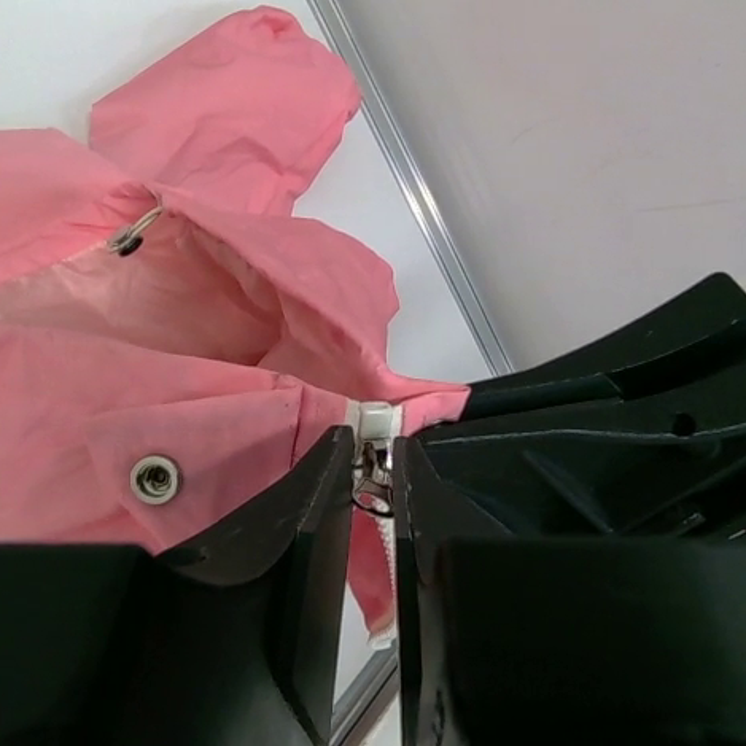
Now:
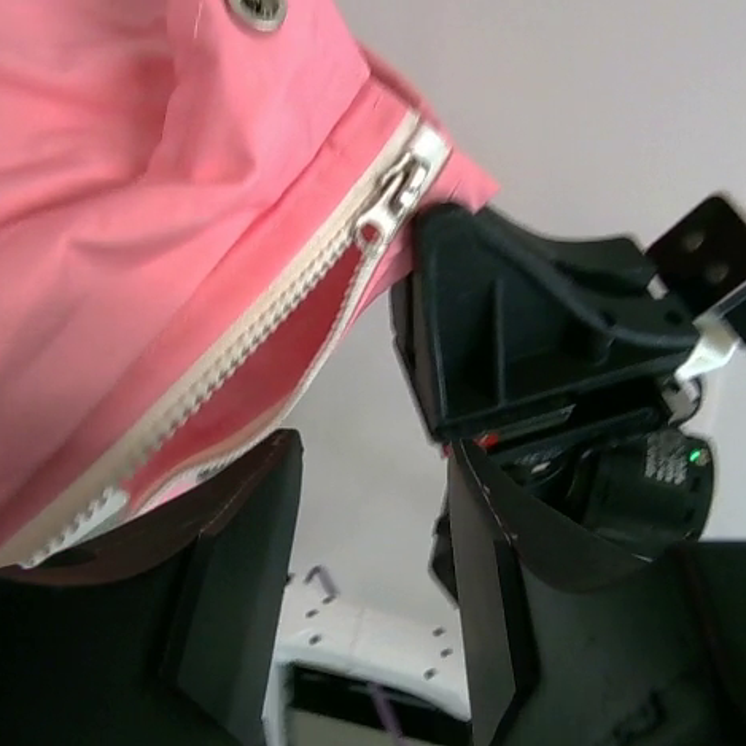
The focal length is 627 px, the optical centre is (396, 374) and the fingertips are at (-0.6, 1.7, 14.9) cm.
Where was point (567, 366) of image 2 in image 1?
[675, 469]
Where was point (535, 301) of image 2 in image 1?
[579, 445]
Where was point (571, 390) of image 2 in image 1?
[690, 494]
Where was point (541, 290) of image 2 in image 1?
[574, 440]
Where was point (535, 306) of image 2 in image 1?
[584, 447]
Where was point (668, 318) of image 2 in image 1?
out of view
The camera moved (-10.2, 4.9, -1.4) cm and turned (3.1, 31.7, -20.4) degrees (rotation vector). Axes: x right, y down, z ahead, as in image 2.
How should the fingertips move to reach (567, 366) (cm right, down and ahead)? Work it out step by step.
Same point in image 1: (675, 469)
Lens distortion: small
Without the rotation = (675, 469) rotated by (-3.1, -31.7, 20.4) degrees = (266, 523)
Parallax in x = 266 - 567 = -301 px
Pixels from centre = 266 - 396 = -130 px
Depth = (focal length * move right - pixels from centre * move ahead) / parallax = (627 * (-10.2) - (-130) * (-1.4)) / (-301) = (-6395.4 - 182) / (-301) = -6577.4 / (-301) = 21.9 cm
Right of the camera = (x - centre x) * depth / focal length = (567 - 396) * 21.9 / 627 = 6.0 cm
Down from the camera = (y - centre y) * depth / focal length = (366 - 374) * 21.9 / 627 = -0.3 cm
From the fingertips = (right, down, depth) - fingertips = (6.0, -0.3, 21.9) - (-0.6, 1.7, 14.9) = (6.6, -2.0, 7.0) cm
Would closing now pinch that exact spot? no
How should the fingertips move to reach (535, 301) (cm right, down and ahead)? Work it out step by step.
Same point in image 1: (579, 445)
Lens distortion: small
Without the rotation = (579, 445) rotated by (-3.1, -31.7, 20.4) degrees = (186, 478)
Parallax in x = 186 - 535 = -349 px
Pixels from centre = 186 - 396 = -210 px
Depth = (focal length * move right - pixels from centre * move ahead) / parallax = (627 * (-10.2) - (-210) * (-1.4)) / (-349) = (-6395.4 - 294) / (-349) = -6689.4 / (-349) = 19.2 cm
Right of the camera = (x - centre x) * depth / focal length = (535 - 396) * 19.2 / 627 = 4.3 cm
Down from the camera = (y - centre y) * depth / focal length = (301 - 374) * 19.2 / 627 = -2.2 cm
From the fingertips = (right, down, depth) - fingertips = (4.3, -2.2, 19.2) - (-0.6, 1.7, 14.9) = (4.9, -3.9, 4.3) cm
Would closing now pinch that exact spot? no
